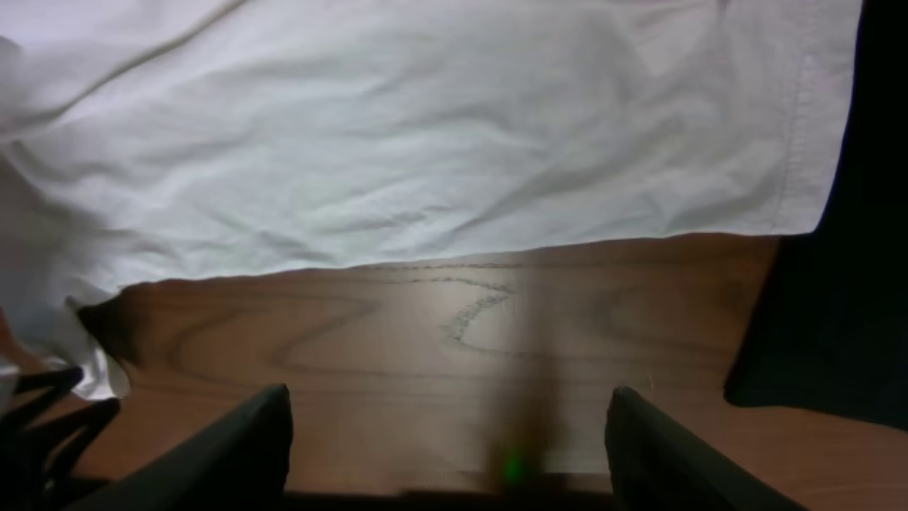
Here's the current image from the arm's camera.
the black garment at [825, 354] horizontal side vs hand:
right
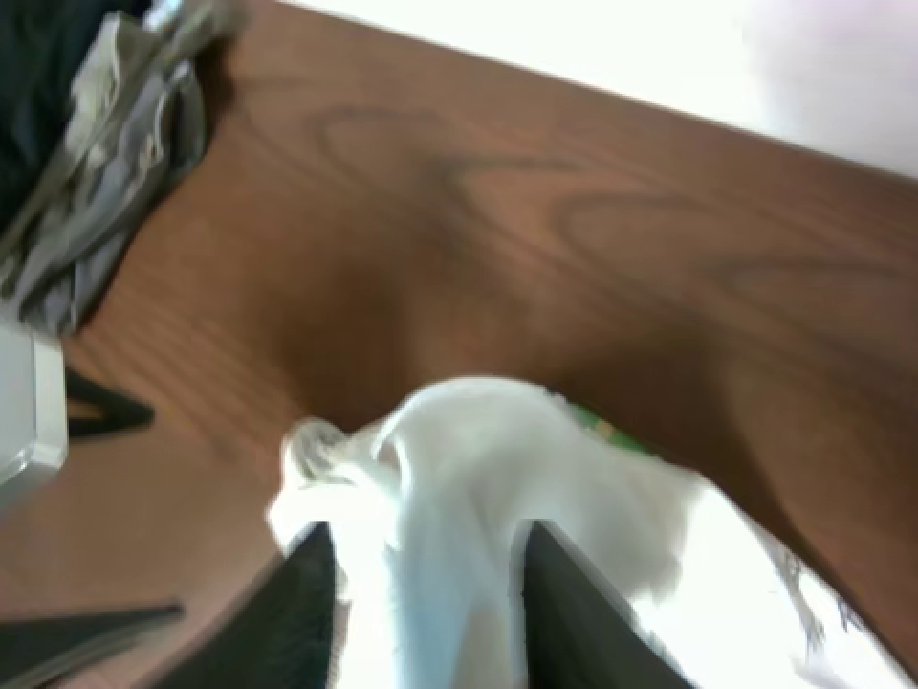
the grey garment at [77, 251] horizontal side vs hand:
left
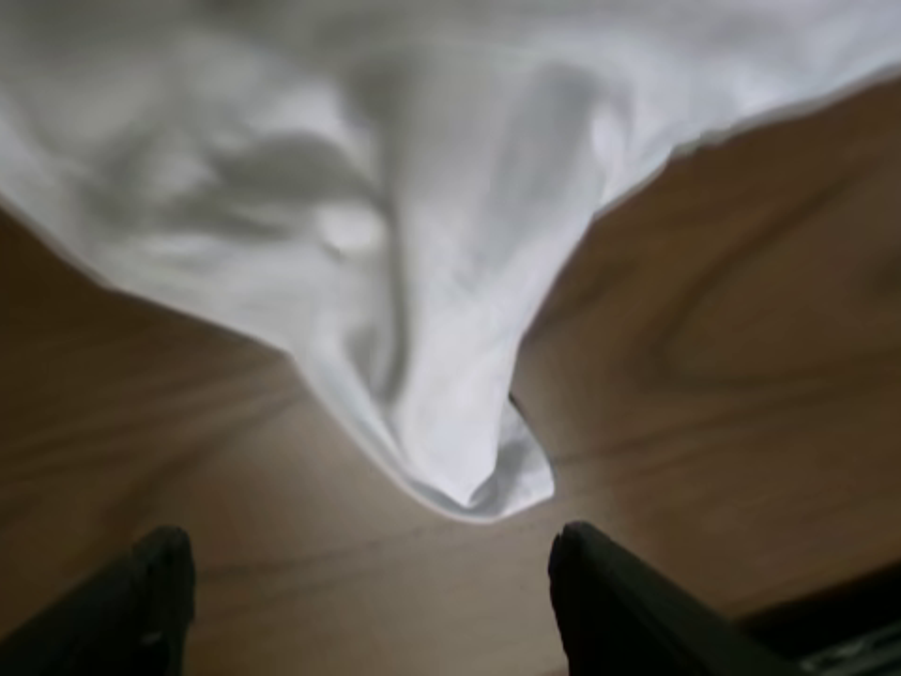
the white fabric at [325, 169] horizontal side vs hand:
left
